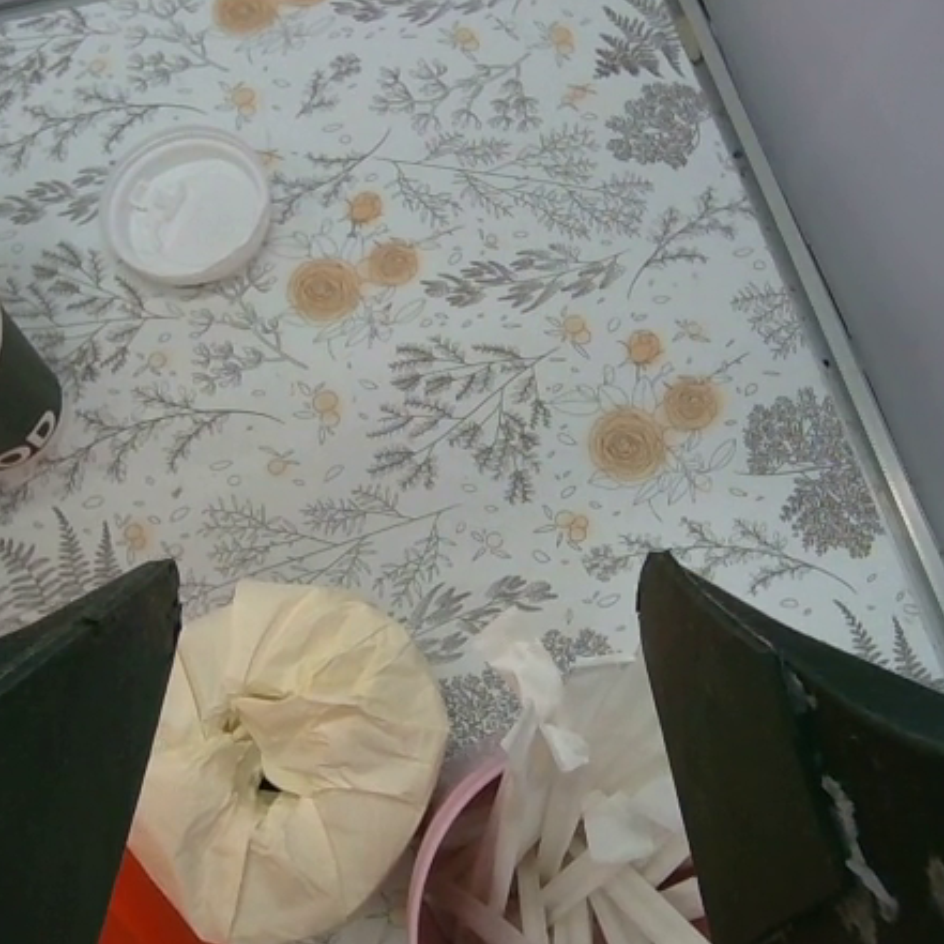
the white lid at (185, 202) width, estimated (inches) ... 4
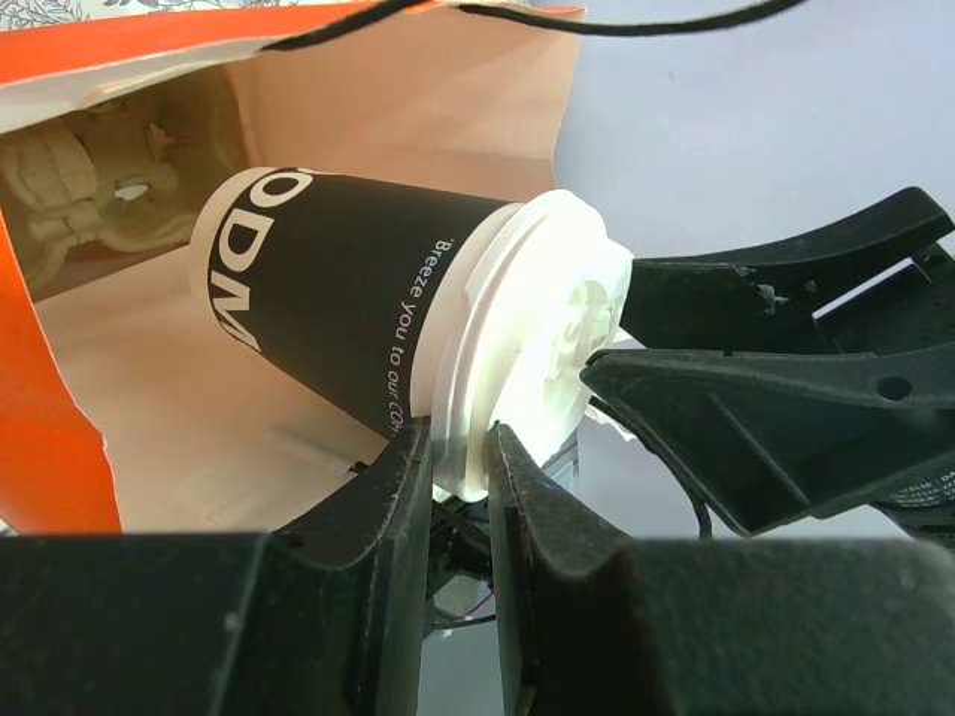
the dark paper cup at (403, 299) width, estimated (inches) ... 3
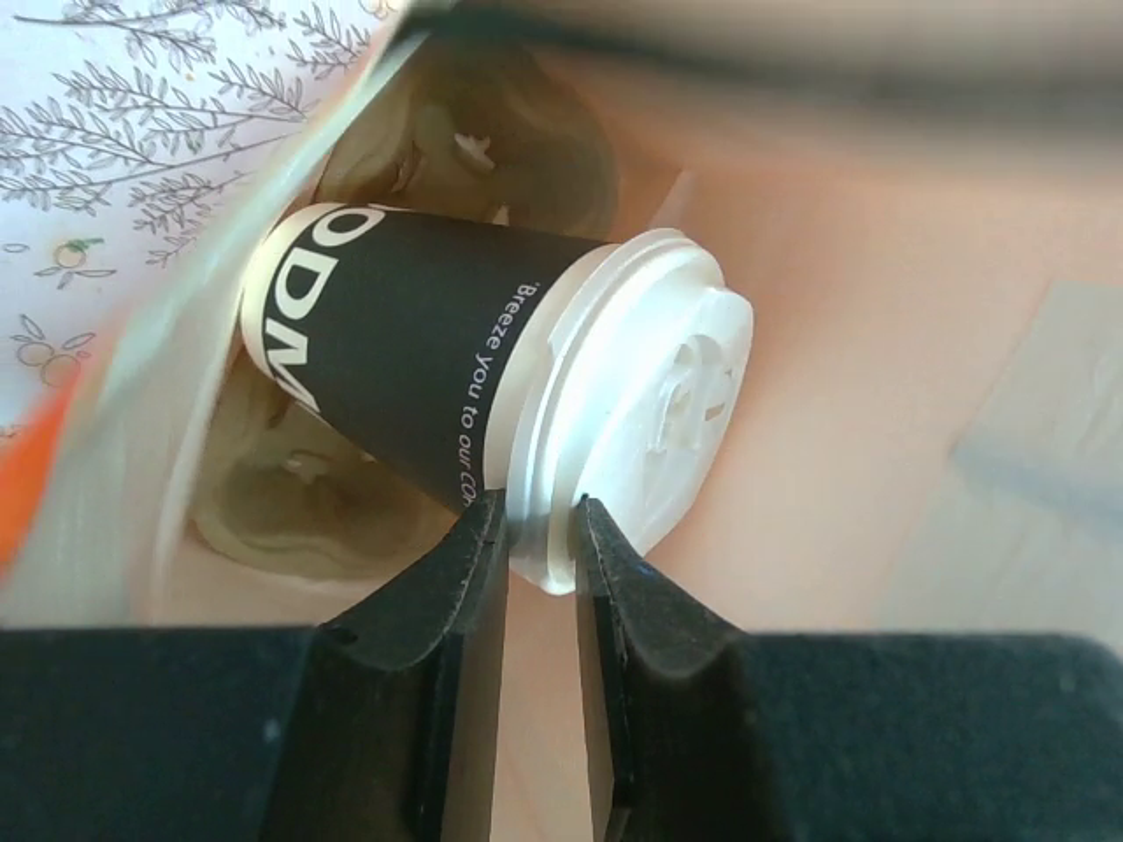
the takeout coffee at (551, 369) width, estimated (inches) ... 3
